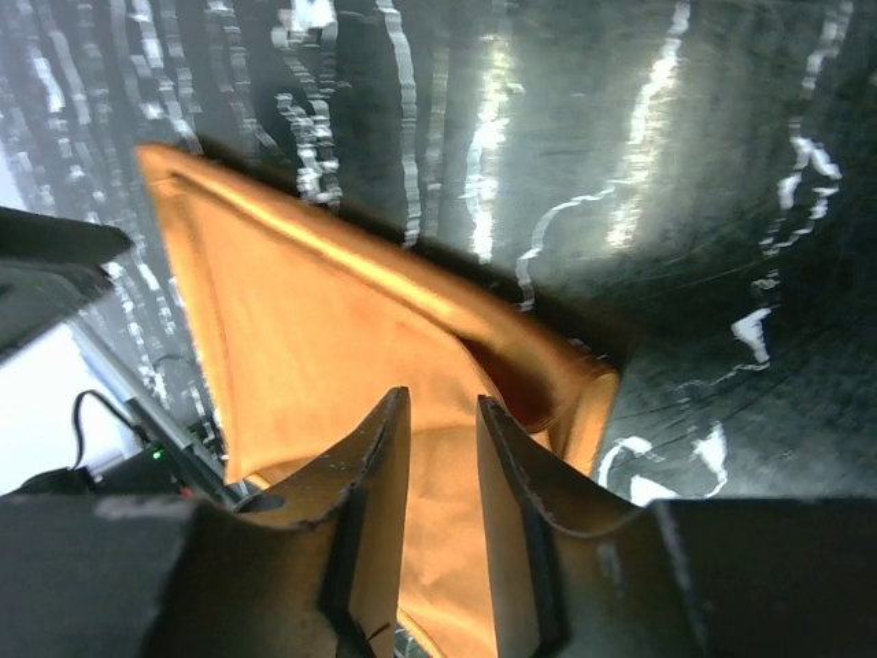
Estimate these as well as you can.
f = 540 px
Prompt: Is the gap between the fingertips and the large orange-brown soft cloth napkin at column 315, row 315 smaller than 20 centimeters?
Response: Yes

